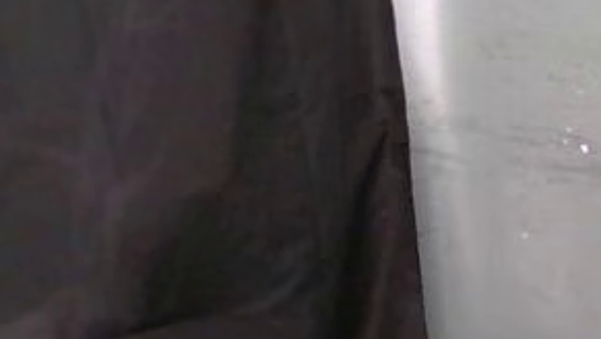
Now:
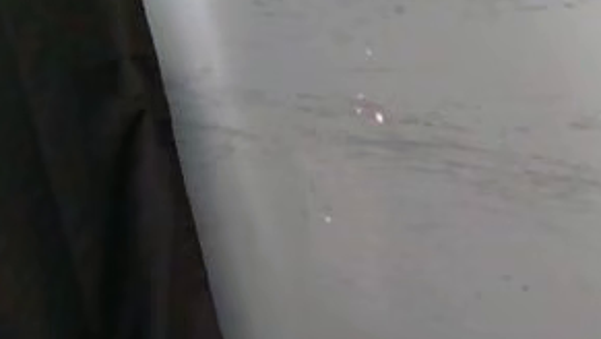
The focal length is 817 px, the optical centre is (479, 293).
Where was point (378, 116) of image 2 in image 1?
[584, 148]
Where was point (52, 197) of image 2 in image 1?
[306, 201]
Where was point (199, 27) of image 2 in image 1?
[425, 66]
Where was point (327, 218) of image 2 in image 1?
[525, 233]
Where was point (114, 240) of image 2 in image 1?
[346, 241]
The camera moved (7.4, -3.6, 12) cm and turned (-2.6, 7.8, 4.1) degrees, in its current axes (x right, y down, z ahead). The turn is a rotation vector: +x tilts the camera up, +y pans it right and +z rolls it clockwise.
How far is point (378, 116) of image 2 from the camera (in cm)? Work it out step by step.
In image 1: (584, 148)
Lens distortion: small
With the camera's turn undone = (584, 148) rotated by (2.6, -7.8, -4.1) degrees = (461, 107)
Disparity in x = 461 − 378 = 83 px
Pixels from centre = 461 − 479 = -18 px
Depth = (focal length × move right − pixels from centre × move ahead) / disparity = (817 × 7.4 − (-18) × 12) / 83 = (6045.8 − (-216)) / 83 = 6261.8 / 83 = 75.4 cm
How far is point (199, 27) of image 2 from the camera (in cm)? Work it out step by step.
In image 1: (425, 66)
Lens distortion: small
With the camera's turn undone = (425, 66) rotated by (2.6, -7.8, -4.1) degrees = (292, 29)
Disparity in x = 292 − 199 = 93 px
Pixels from centre = 292 − 479 = -187 px
Depth = (focal length × move right − pixels from centre × move ahead) / disparity = (817 × 7.4 − (-187) × 12) / 93 = (6045.8 − (-2244)) / 93 = 8289.8 / 93 = 89.1 cm
